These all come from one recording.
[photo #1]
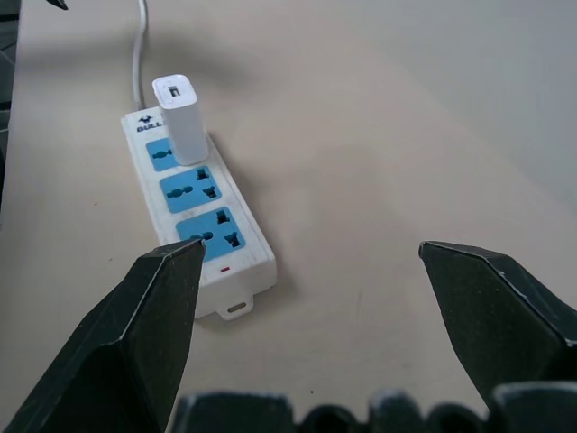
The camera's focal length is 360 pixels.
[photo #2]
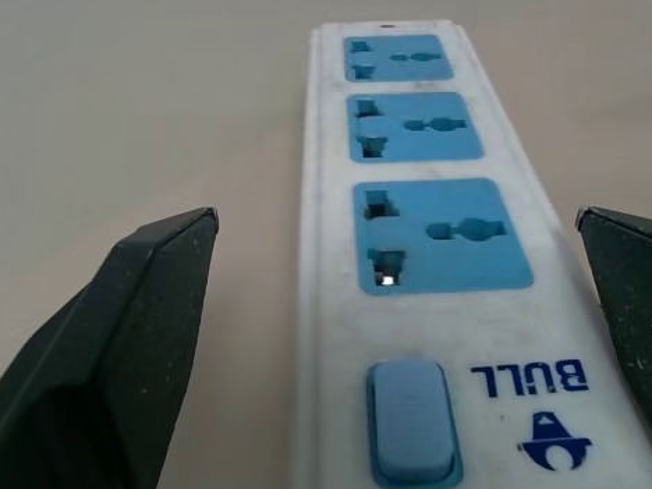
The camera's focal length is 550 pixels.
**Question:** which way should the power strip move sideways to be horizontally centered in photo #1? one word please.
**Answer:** right

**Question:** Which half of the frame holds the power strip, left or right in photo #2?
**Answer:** right

